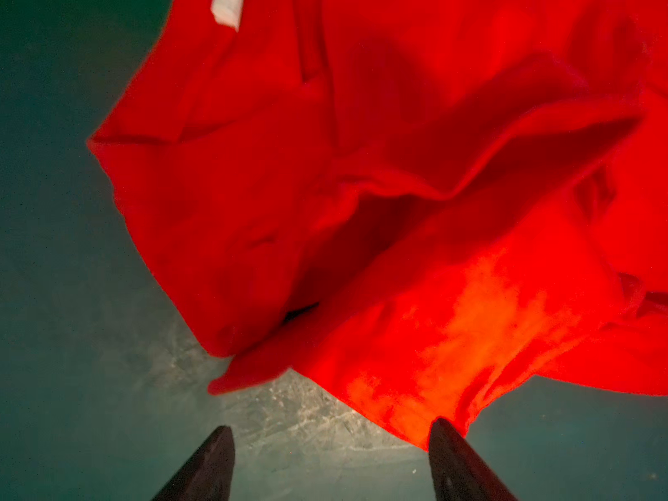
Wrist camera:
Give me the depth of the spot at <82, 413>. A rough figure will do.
About 5 inches.

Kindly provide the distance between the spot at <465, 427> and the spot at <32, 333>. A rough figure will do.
About 8 inches.

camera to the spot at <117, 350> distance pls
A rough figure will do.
About 5 inches.

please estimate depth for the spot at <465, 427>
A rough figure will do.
About 5 inches.

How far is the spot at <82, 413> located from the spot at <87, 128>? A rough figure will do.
About 5 inches.

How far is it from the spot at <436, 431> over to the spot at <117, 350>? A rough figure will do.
About 6 inches.

